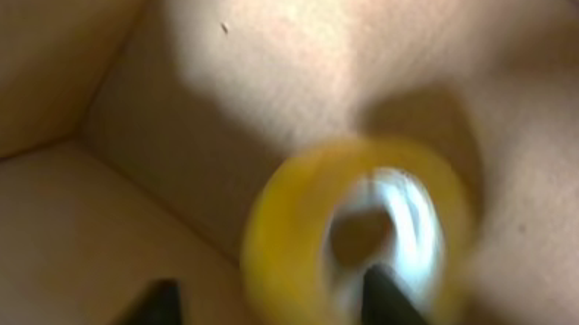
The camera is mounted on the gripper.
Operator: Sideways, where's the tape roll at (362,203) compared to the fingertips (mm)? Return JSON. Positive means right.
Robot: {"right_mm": 31}
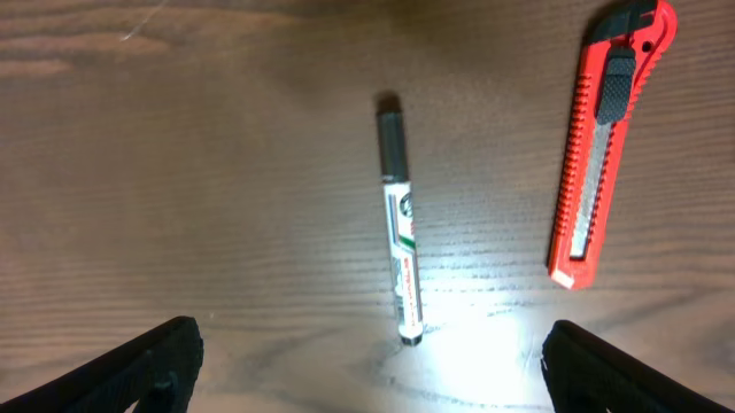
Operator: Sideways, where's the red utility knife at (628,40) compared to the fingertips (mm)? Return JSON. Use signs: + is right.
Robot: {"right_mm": 123}
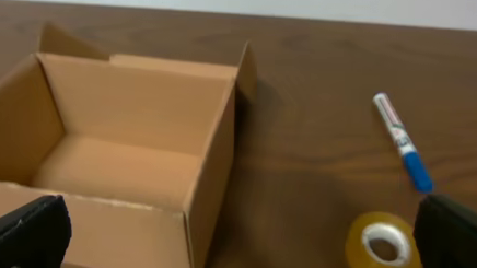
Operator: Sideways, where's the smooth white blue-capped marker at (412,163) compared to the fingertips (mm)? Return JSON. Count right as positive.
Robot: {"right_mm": 168}
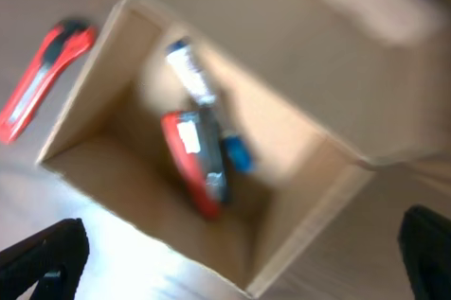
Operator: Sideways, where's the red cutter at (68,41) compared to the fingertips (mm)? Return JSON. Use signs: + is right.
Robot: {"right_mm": -157}
